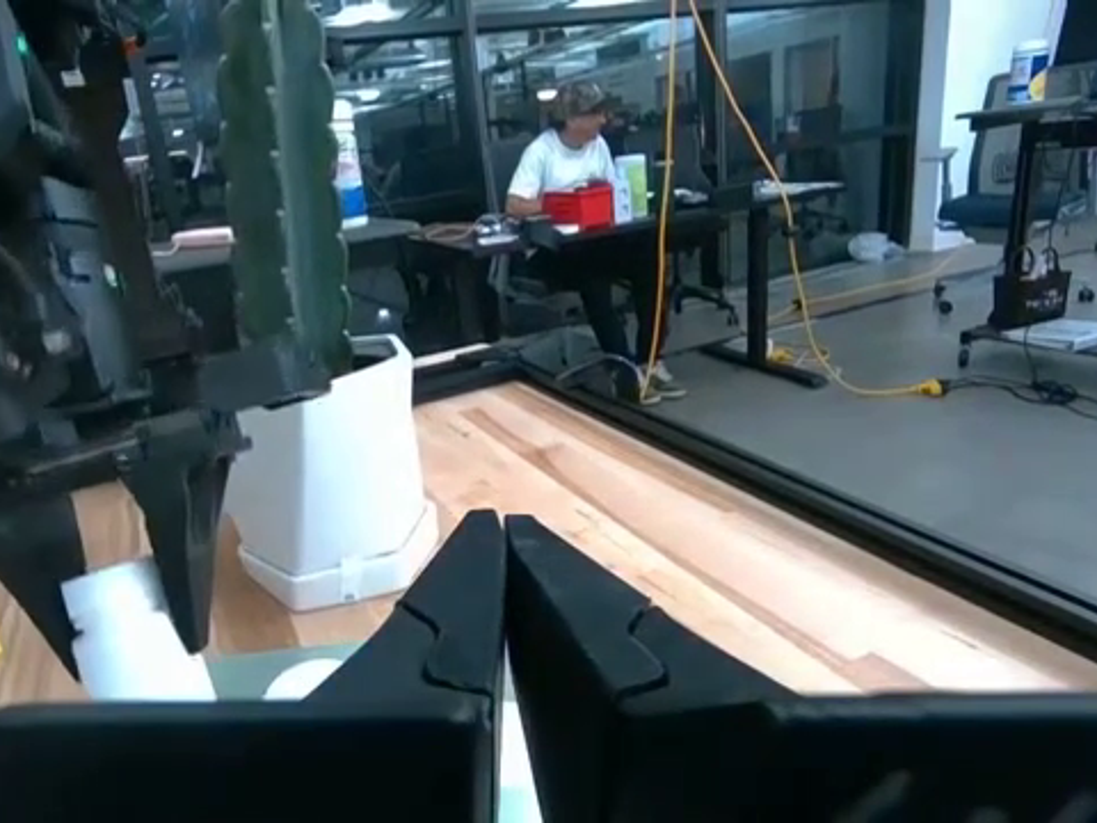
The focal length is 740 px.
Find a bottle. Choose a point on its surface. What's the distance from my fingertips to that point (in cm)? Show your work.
Where the fingertips would meet: pixel (512, 538), depth ~ 10.9 cm
Bottle: pixel (135, 661), depth ~ 24.1 cm
Forward = object depth - fingertip depth = 24.1 - 10.9 = 13.2 cm
Right of the fingertips ~ -11.0 cm
Down from the fingertips ~ 6.3 cm
Distance = sqrt(forward**2 + right**2 + down**2) = sqrt(13.2**2 + (-11.0)**2 + 6.3**2) = 18.3 cm
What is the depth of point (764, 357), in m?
3.221
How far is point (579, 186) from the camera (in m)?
2.547
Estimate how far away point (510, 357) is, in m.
0.848
